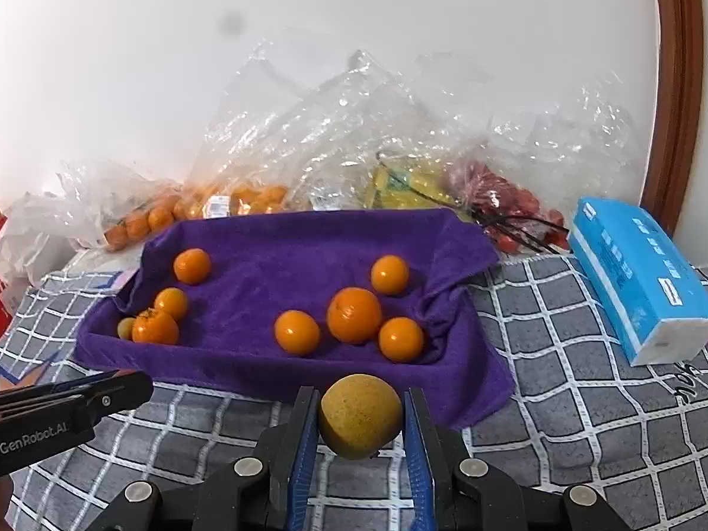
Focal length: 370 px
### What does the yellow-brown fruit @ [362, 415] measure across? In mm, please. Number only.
27

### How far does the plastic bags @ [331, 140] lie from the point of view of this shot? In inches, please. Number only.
15.8

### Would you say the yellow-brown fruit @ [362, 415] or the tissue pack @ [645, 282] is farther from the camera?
tissue pack

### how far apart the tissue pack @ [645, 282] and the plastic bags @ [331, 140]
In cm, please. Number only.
36.0

